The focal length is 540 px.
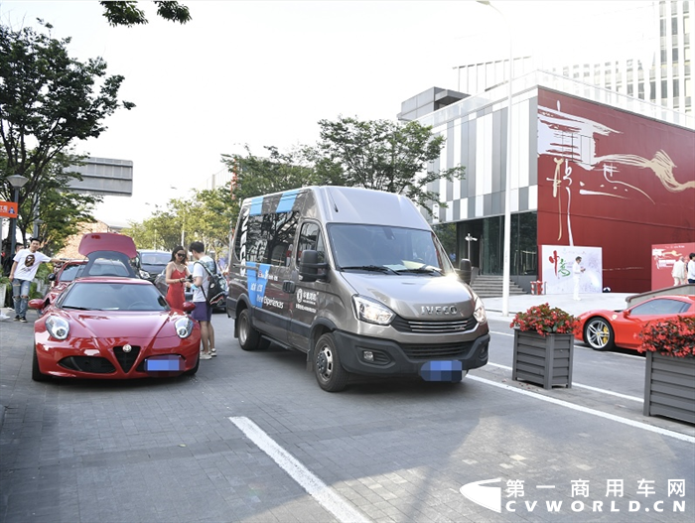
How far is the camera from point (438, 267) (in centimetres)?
696

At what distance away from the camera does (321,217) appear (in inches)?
276

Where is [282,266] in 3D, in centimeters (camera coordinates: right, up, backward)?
(-93, -7, -780)

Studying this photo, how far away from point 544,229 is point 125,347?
26749mm

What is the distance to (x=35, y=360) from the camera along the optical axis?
6.25 m

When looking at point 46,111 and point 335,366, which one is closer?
point 335,366

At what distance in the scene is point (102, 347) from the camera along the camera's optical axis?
5.96 meters

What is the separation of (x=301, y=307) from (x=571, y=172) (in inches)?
1076

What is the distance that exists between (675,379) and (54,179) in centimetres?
2763

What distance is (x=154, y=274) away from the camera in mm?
18328

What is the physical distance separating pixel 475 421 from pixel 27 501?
12.4 ft

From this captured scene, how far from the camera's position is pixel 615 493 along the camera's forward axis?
3.64 metres

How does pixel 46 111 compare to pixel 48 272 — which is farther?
pixel 48 272

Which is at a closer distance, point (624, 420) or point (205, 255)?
point (624, 420)

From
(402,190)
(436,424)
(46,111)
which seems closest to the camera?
(436,424)

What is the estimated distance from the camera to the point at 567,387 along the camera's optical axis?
275 inches

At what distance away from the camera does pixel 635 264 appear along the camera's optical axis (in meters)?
33.2

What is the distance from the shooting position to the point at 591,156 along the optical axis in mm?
31391

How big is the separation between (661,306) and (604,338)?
1.33 meters

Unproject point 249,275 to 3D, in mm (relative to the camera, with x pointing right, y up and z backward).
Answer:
(-1645, -234, -9133)

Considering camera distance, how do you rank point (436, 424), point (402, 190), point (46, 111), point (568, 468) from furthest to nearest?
point (402, 190), point (46, 111), point (436, 424), point (568, 468)

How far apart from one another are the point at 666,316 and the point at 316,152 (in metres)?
21.1

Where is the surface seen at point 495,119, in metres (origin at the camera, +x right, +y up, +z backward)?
(8.77, 8.38, -32.06)
